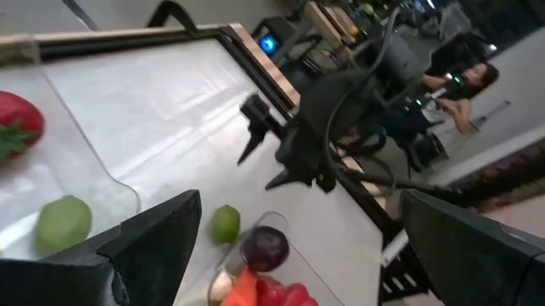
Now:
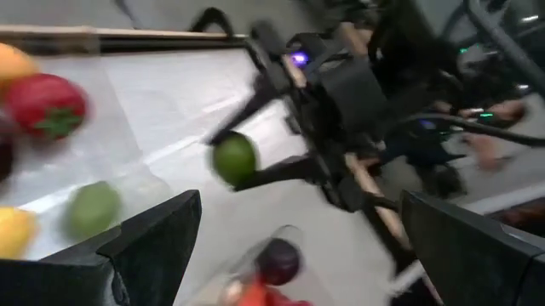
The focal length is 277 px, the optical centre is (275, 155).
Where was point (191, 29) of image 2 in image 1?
[148, 24]
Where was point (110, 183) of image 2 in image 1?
[77, 196]
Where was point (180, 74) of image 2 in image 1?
[143, 73]
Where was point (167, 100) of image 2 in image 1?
[131, 102]
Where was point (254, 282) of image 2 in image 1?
[243, 272]
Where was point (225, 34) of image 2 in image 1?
[186, 26]
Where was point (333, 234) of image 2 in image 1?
[319, 214]
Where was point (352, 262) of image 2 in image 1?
[341, 238]
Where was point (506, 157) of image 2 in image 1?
[480, 118]
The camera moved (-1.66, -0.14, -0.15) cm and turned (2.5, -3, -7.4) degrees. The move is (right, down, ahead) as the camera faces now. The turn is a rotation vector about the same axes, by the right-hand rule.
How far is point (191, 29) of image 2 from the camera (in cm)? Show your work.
Same point in image 1: (148, 24)
Lens distortion: small
With the camera's turn undone = (148, 24) rotated by (-2.5, 3, 7.4) degrees = (184, 27)
Parallax in x = 184 − 191 = -7 px, too small to triangulate
Estimated depth ≈ 65.0 cm
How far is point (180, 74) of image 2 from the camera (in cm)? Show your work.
Same point in image 1: (143, 73)
Lens distortion: small
With the camera's turn undone = (143, 73) rotated by (-2.5, 3, 7.4) degrees = (172, 73)
Parallax in x = 172 − 180 = -8 px, too small to triangulate
Estimated depth ≈ 51.7 cm
